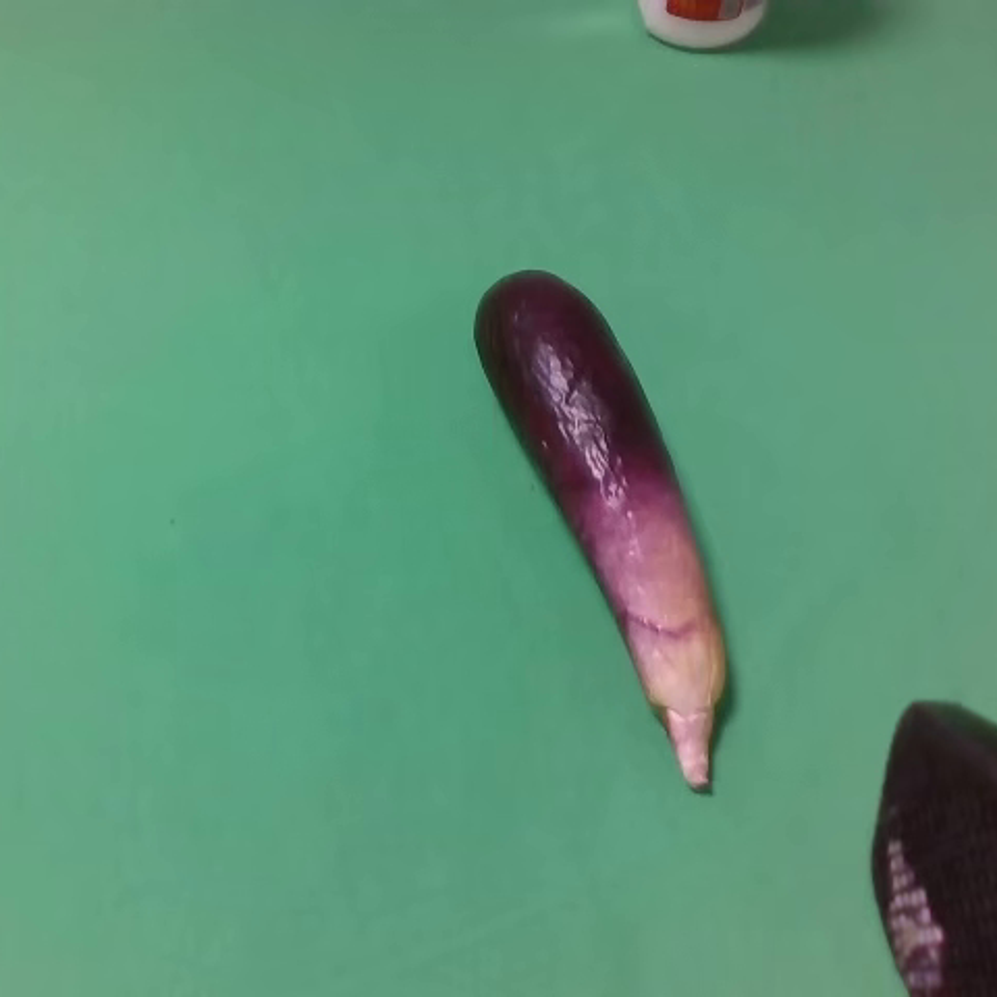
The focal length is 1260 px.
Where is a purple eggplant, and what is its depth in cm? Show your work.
Pixel: (563, 383)
Edge pixels: (511, 275), (719, 696)
Size in the image = sqrt((719 - 511)**2 + (696 - 275)**2) = 470 px
True size ~ 12.5 cm
Distance = focal length * true size / size in the image = 1260 * 12.5 / 470 = 33.5 cm
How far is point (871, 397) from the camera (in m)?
0.380
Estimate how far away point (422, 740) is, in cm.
31.9
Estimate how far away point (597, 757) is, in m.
0.316
